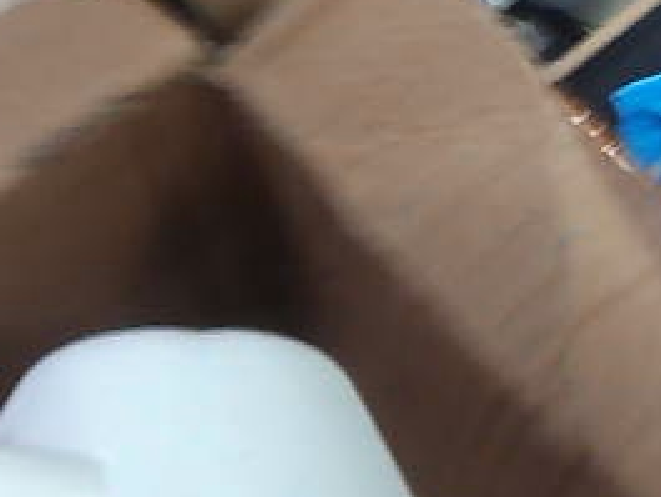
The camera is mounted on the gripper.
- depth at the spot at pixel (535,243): 23.1cm
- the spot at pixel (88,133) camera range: 24.6cm
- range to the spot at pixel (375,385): 26.3cm
